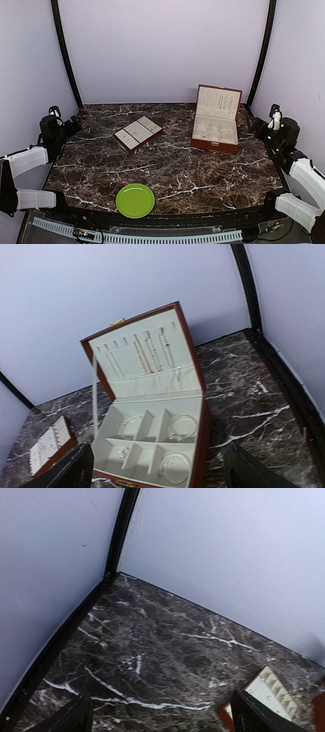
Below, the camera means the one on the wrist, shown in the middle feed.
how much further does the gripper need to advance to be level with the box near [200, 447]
4.3 in.
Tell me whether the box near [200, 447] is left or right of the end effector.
Right.
